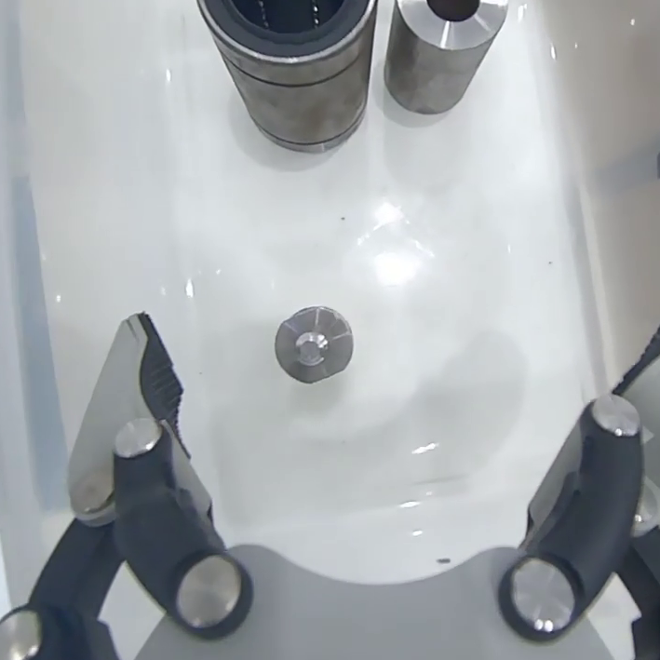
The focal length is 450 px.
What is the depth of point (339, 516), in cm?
18.8
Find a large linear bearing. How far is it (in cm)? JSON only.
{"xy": [290, 57], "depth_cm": 12.3}
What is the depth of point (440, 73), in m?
0.161
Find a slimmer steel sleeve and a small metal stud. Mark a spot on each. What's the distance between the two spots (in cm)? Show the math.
Slimmer steel sleeve: pixel (442, 32), depth: about 14.5 cm
Small metal stud: pixel (316, 343), depth: about 14.1 cm
Gap in the image plane: about 11.0 cm
Depth gap = 14.5 - 14.1 = 0.4 cm
Total distance = sqrt(gap in the image plane^2 + depth gap^2) = sqrt(11.0^2 + 0.4^2) = 11.0 cm
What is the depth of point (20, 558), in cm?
8.0
